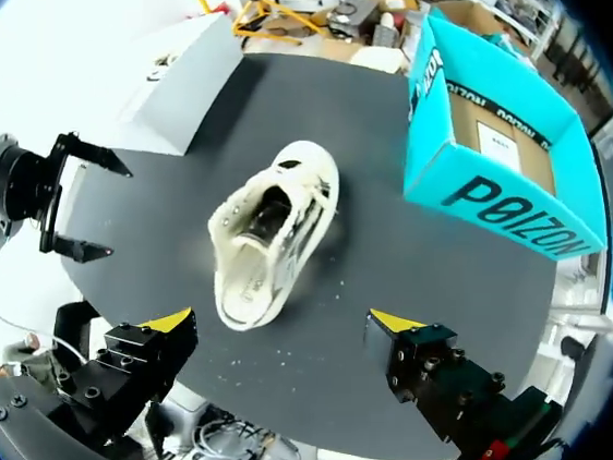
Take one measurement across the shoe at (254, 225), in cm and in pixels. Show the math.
Actual size ≈ 12.5 cm
Endpoints: (219, 204), (309, 257)
Apparent size = √((309 - 219)² + (257 - 204)²) = 104 px
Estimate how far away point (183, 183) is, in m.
0.376
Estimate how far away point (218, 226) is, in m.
0.240
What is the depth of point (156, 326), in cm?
7.8
